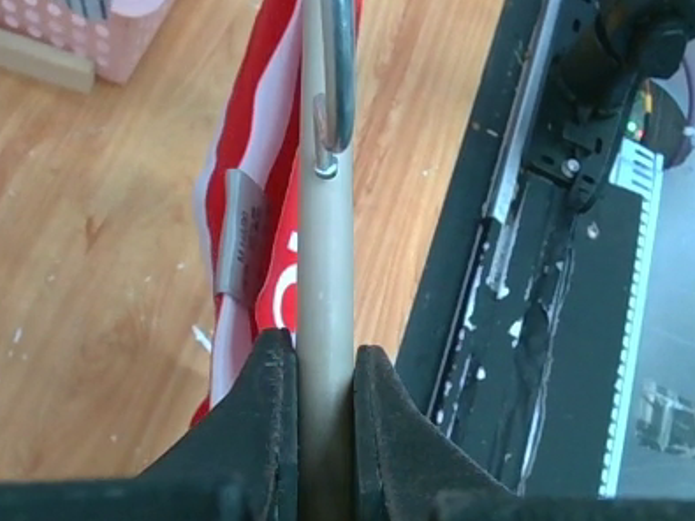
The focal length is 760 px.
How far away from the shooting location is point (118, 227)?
18.06 inches

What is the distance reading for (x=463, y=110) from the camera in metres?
0.579

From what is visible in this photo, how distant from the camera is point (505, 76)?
2.006 feet

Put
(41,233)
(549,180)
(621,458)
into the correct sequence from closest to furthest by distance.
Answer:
(41,233), (621,458), (549,180)

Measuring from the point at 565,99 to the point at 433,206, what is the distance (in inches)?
6.09

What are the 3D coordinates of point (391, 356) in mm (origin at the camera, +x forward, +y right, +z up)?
(477, 27, -60)

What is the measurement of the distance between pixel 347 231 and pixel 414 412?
40 millimetres

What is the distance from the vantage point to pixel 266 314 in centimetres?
18.0

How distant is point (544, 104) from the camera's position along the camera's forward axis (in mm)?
594

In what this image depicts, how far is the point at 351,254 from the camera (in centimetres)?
13.3

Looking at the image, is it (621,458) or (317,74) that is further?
(621,458)

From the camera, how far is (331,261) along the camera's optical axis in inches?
5.09

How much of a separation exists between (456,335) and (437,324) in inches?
0.58

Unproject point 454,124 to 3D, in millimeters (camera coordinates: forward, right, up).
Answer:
(569, 80, 102)

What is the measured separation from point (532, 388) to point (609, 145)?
0.213 m

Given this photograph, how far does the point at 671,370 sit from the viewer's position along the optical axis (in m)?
0.538

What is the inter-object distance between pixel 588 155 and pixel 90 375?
393mm

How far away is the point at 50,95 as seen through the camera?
47.8cm

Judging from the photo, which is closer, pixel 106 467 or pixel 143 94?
pixel 106 467

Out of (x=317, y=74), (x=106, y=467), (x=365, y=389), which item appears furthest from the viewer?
(x=106, y=467)

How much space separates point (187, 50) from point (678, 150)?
39.9 centimetres

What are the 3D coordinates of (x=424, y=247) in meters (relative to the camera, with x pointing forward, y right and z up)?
(0.520, 0.053, 0.009)

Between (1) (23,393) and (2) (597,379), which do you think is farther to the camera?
(2) (597,379)
